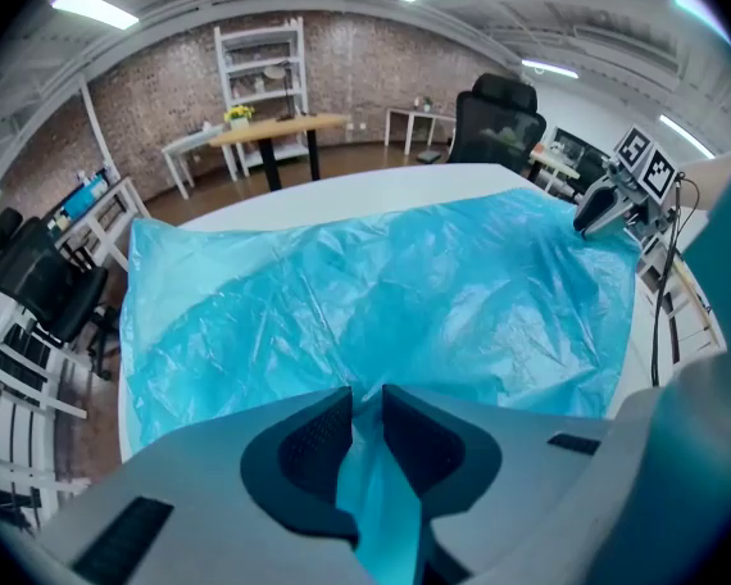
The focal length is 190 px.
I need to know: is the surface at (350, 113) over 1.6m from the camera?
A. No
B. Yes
B
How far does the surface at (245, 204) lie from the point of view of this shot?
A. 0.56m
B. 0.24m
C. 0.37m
B
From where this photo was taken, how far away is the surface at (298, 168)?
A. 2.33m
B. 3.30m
A
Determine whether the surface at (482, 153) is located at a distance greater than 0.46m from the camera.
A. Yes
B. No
A
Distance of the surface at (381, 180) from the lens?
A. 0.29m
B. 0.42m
A
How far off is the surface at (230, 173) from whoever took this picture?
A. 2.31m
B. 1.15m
A
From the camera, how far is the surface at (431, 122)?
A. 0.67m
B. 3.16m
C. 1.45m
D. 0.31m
B
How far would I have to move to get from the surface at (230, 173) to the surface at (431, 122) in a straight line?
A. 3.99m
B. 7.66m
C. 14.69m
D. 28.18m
A
